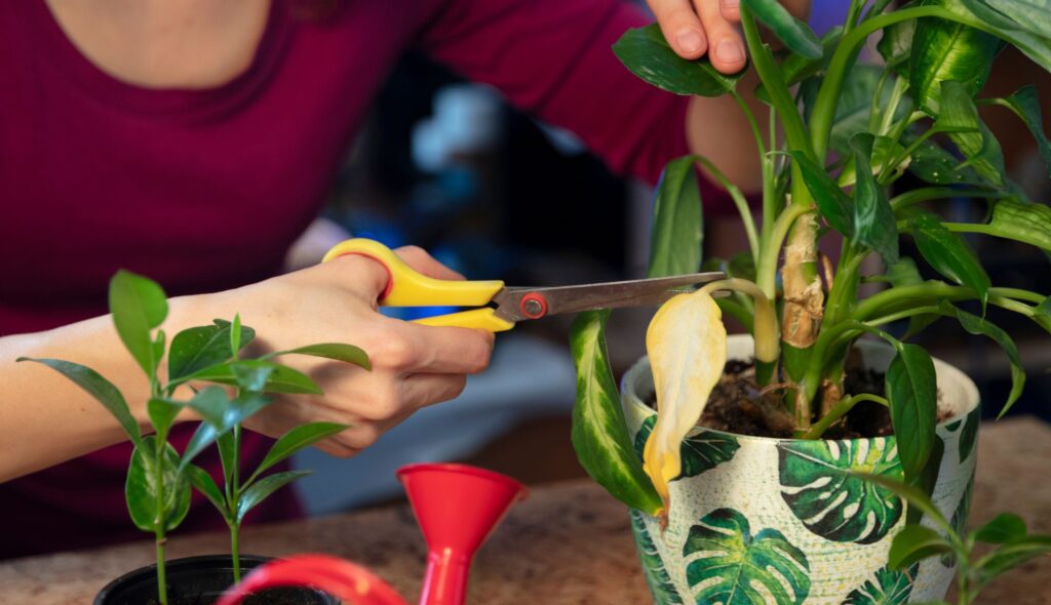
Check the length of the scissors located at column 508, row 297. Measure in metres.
0.168 m

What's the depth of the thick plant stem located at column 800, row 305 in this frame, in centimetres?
69.4 cm

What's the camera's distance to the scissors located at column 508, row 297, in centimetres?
71.6 cm

